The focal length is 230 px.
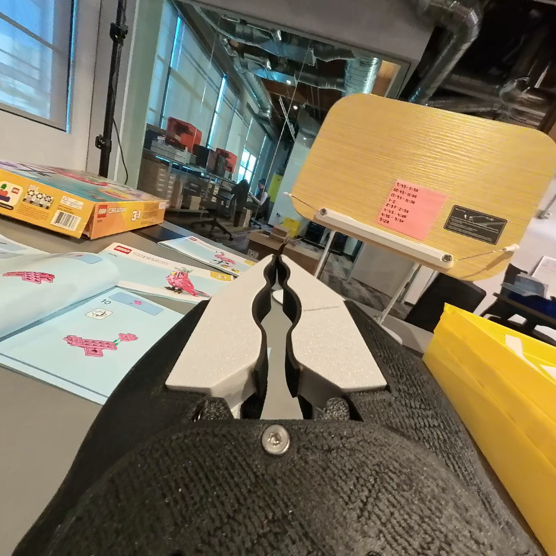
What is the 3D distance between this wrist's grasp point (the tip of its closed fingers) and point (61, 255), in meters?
0.244

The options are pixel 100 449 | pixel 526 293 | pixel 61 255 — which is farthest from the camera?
pixel 526 293

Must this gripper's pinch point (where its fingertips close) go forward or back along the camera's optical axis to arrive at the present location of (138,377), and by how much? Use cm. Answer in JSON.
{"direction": "back", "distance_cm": 8.6}

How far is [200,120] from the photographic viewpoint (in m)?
4.525

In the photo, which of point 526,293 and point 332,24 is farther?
point 332,24

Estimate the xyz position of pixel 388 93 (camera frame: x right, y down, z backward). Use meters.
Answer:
(1.294, -2.153, -2.725)

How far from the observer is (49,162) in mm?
2533

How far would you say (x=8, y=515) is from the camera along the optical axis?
0.100m

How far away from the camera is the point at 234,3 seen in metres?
2.324

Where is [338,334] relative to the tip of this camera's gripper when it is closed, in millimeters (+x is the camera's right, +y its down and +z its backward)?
(21, 33, 73)

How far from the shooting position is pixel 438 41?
7.572 feet

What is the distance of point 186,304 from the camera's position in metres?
0.296

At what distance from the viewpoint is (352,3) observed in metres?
2.119

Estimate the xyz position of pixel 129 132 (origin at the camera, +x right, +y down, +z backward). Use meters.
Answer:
(-1.832, -1.796, -2.885)

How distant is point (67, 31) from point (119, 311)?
381.6 cm

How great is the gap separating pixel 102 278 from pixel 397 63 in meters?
3.128

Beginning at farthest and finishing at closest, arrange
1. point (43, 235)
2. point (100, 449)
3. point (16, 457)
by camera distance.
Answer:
point (43, 235) > point (16, 457) > point (100, 449)

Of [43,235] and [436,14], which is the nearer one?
[43,235]

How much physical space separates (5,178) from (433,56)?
3612mm

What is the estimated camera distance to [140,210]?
1.566ft

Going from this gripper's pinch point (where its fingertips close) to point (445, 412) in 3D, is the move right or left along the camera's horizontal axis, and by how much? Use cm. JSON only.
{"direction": "right", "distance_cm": 4.2}

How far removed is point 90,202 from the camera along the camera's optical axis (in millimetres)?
343

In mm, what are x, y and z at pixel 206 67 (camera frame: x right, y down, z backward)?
(-1285, -3788, -4200)

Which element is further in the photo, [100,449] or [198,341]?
[198,341]

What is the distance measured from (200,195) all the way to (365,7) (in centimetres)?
329.8

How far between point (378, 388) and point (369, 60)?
4153mm

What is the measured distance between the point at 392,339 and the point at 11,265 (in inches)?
12.96
